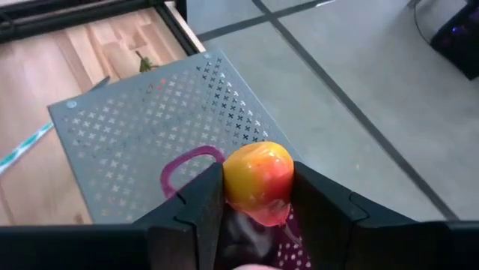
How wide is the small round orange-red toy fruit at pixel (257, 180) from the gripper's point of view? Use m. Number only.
0.027
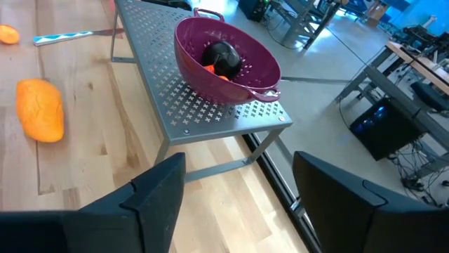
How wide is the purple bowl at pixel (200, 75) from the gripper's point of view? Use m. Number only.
0.149
